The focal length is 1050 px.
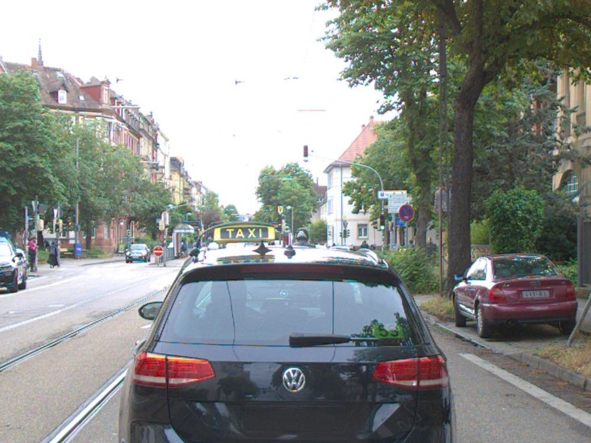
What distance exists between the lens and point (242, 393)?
4846mm

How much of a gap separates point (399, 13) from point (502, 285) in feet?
37.6

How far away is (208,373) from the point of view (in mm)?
4856

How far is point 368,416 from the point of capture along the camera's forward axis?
483 centimetres

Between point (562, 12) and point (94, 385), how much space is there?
15.5m

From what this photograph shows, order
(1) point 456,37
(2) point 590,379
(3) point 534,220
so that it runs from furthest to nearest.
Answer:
(3) point 534,220, (1) point 456,37, (2) point 590,379

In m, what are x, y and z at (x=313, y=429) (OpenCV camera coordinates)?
(0.08, 0.92, 4.80)

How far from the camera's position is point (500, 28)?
75.7 ft

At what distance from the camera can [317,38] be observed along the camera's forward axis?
3708 cm

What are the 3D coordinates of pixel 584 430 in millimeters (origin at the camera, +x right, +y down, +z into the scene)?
(2516, 1737, 9090)

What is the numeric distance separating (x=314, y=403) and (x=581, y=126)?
120 feet

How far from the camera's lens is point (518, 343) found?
57.2 feet

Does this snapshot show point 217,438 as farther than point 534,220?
No

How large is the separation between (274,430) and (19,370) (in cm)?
829

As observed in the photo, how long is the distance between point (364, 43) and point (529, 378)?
21.1m

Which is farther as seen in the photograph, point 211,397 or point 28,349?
point 28,349

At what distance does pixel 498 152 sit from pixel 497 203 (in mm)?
3489

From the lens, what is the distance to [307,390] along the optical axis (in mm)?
4837

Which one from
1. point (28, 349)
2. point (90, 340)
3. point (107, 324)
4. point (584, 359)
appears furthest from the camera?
point (107, 324)

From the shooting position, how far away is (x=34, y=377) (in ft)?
38.7

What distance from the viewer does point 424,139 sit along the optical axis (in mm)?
32420

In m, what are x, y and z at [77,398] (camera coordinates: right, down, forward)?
(-2.16, 1.67, 10.32)

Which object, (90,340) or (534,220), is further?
(534,220)
